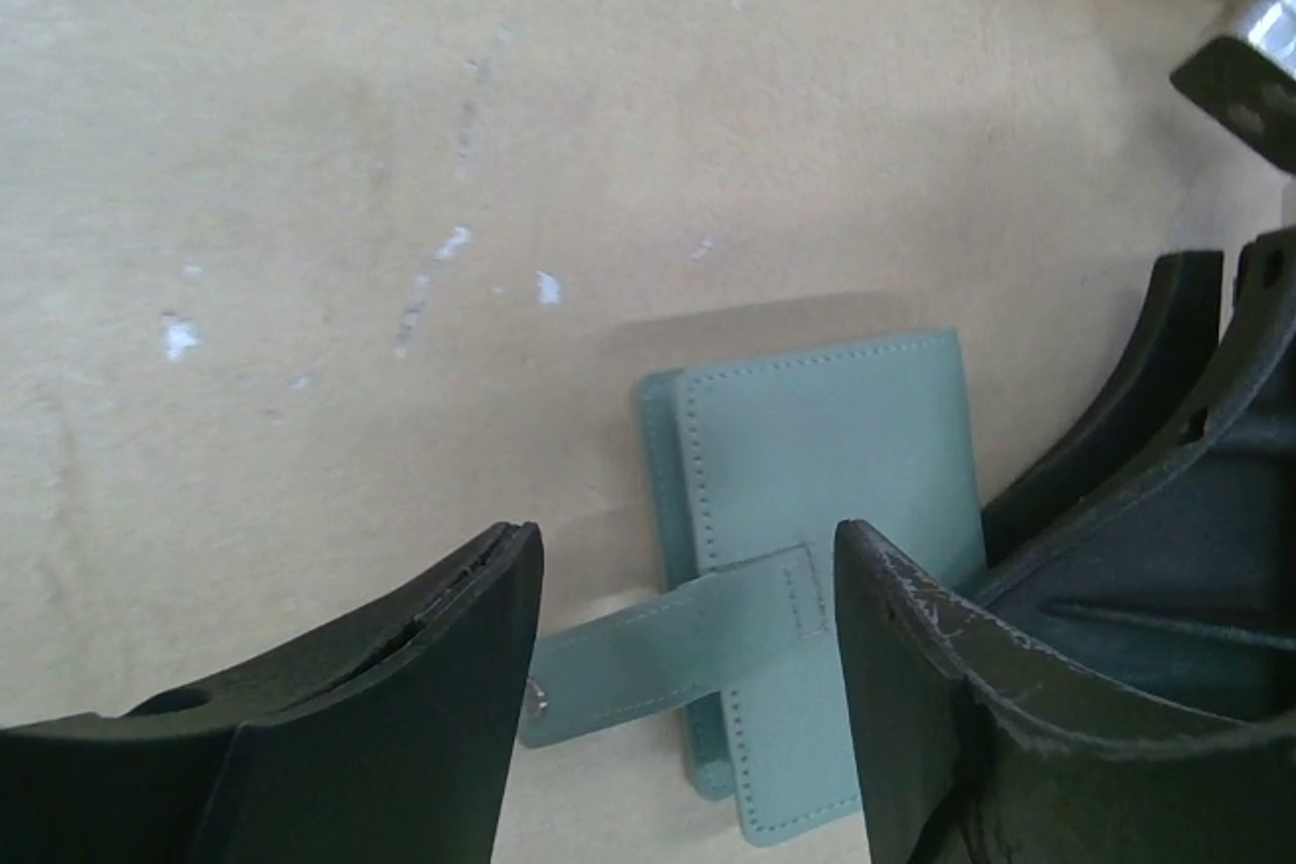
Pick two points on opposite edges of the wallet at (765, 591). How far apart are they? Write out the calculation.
Actual size ≈ 11.1 cm
Opposite edges: (692, 778), (864, 340)
Size in the image = sqrt((864 - 692)^2 + (778 - 340)^2) = 471 px
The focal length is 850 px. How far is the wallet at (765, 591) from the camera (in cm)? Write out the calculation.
Depth = focal length * actual size / size in the image = 850 * 11.1 / 471 = 20.0 cm
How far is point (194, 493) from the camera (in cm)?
16.3
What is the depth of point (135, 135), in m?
0.155
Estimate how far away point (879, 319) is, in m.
0.217
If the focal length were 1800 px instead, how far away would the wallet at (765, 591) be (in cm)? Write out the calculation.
Depth = focal length * actual size / size in the image = 1800 * 11.1 / 471 = 42.4 cm
